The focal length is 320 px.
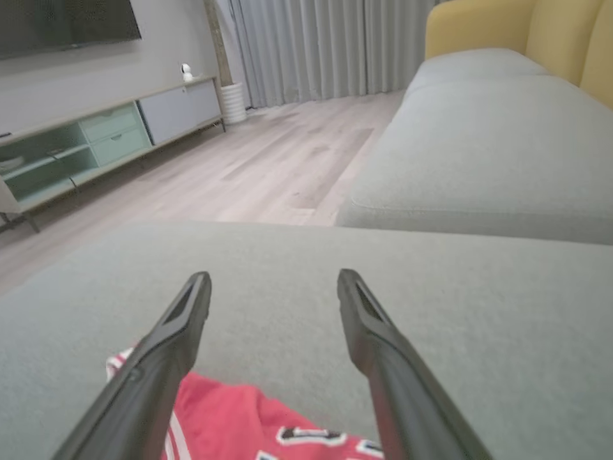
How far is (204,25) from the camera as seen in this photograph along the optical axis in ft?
10.148

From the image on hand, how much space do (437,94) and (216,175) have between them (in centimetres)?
130.8

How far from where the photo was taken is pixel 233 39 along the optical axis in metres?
3.544

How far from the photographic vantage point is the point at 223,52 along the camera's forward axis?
10.618 ft

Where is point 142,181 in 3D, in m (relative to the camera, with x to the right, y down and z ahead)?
(-1.153, -0.347, 2.125)

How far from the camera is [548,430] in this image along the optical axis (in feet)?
0.605

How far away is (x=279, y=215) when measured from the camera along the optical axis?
134.2 cm

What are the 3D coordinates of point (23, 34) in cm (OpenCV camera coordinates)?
(-164.6, -115.9, 168.7)

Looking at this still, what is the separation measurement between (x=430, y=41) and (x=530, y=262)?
8.734ft

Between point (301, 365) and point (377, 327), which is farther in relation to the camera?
point (301, 365)

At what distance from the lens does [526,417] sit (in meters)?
0.191

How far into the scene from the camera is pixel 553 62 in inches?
58.37

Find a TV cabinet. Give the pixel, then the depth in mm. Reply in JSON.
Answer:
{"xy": [84, 140], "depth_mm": 1835}

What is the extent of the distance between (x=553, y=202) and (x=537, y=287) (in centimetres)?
26.0

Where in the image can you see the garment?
(244, 428)

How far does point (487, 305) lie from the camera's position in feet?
0.897

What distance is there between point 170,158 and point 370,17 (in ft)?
7.778

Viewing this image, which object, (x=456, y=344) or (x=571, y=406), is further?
(x=456, y=344)
